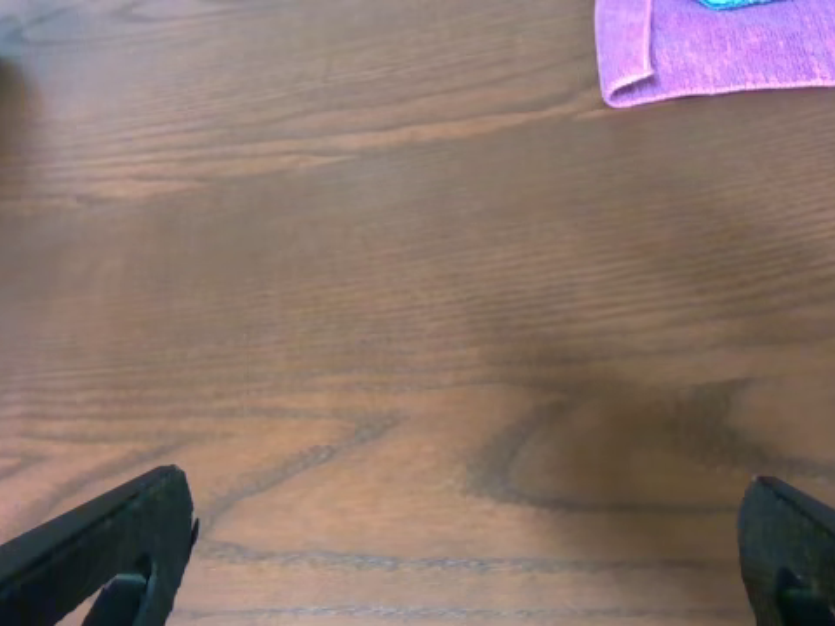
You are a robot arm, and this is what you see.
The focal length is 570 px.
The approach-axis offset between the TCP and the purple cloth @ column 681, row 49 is 31.4 centimetres.
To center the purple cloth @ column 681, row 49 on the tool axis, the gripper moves 13.5 centimetres right and 7.4 centimetres up.
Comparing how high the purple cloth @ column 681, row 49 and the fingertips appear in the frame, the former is higher.
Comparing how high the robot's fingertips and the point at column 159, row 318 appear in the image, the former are lower.
